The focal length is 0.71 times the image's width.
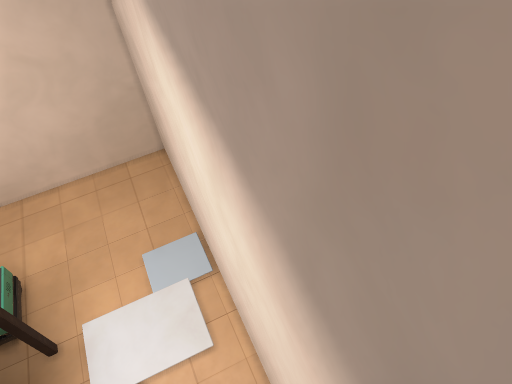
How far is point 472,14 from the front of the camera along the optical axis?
132mm

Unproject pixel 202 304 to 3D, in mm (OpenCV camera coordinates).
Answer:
(-346, 728, 2366)

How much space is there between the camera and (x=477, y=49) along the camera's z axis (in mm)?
136

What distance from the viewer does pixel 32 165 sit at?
2.94 meters

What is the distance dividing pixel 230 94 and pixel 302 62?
0.23 m

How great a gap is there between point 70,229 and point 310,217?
2911 millimetres

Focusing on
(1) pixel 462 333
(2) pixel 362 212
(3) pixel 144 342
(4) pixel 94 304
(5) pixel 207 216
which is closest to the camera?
(1) pixel 462 333

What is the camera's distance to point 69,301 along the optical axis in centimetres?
245.7

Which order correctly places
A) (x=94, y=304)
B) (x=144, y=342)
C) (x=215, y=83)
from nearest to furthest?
(x=215, y=83)
(x=144, y=342)
(x=94, y=304)

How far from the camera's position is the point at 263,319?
114.3 centimetres

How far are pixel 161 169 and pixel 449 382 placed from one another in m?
3.13

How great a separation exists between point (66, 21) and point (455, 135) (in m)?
2.78

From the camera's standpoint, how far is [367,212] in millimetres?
261

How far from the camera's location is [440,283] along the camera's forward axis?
21.2 cm

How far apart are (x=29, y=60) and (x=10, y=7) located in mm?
332

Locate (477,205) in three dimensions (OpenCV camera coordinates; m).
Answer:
(0.099, 0.006, 0.164)

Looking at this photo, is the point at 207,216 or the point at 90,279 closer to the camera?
the point at 207,216

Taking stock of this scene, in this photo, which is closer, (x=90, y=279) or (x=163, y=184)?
(x=90, y=279)

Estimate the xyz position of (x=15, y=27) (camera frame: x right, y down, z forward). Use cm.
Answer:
(-149.2, -102.1, 226.8)

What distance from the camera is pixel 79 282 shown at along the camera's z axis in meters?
2.54

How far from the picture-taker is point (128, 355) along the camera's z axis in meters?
2.18

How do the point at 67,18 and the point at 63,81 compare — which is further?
the point at 63,81

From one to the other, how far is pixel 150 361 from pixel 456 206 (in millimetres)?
2313
